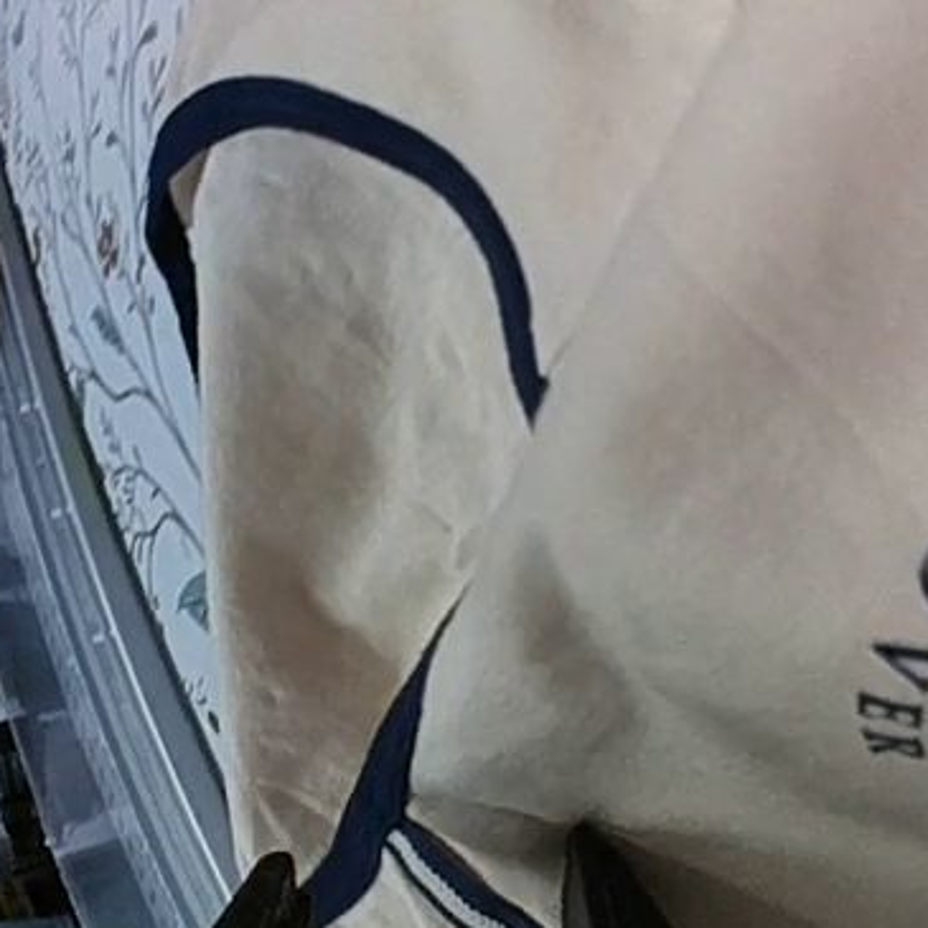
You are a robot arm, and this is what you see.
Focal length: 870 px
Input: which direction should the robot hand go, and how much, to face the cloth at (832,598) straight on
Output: Right: 26 millimeters and up: 55 millimeters.
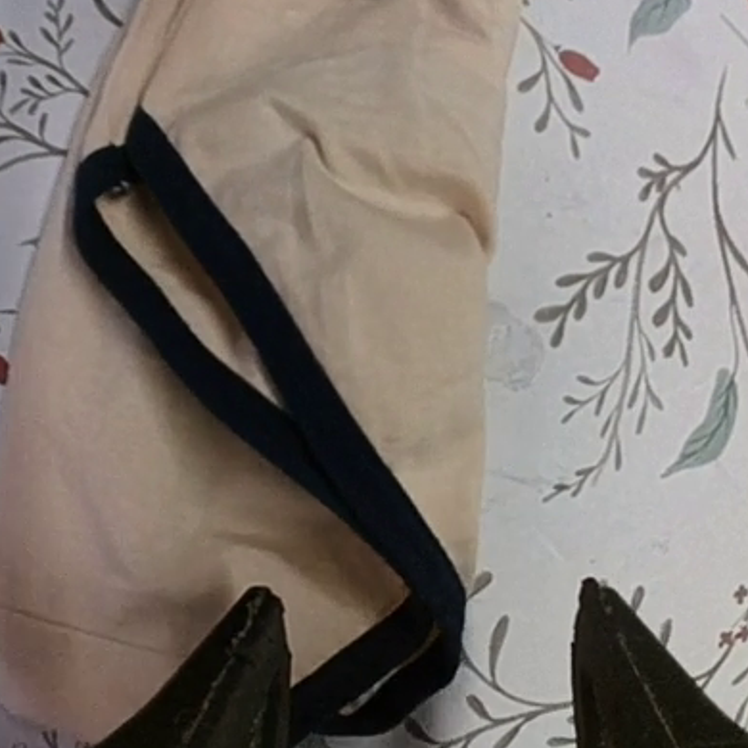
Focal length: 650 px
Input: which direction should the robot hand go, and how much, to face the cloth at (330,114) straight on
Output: Left: 19 millimeters and up: 66 millimeters.
